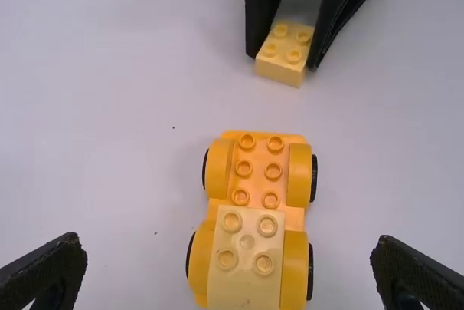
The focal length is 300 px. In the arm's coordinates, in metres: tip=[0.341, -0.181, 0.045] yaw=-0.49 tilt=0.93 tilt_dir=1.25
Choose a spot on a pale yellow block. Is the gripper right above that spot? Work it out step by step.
Pale yellow block: pixel (245, 270)
Spot straight below the gripper: (247, 261)
Offset right in the picture ≈ -0.001 m
Offset up in the picture ≈ -0.004 m
Picture right, in the arm's axes = (cos(yaw), sin(yaw)) = (cos(-0.49), sin(-0.49)) = (0.882, -0.471)
Picture up, in the arm's axes = (-sin(yaw), cos(yaw)) = (0.471, 0.882)
Move = offset right * picture right + offset up * picture up = -0.001 * (0.882, -0.471) + (-0.004) * (0.471, 0.882) = (-0.003, -0.003) m
New position = tip + move = (0.341, -0.181) + (-0.003, -0.003) = (0.338, -0.184) m
Distance to move = sqrt((-0.003)^2 + (-0.003)^2) = 0.004 m
Lined up (within 0.02 m)? 0.004 < 0.02, so yes
